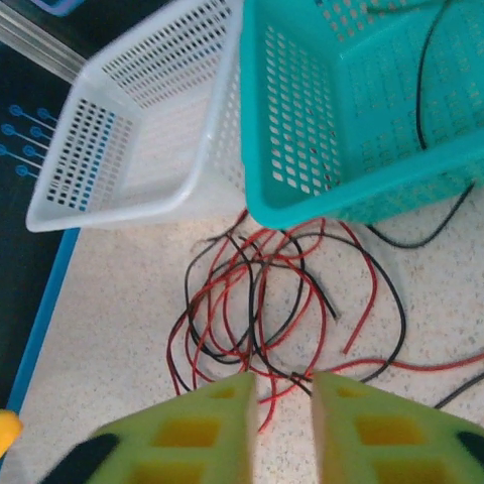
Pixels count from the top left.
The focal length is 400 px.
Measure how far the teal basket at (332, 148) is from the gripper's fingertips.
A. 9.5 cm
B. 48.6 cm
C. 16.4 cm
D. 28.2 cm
D
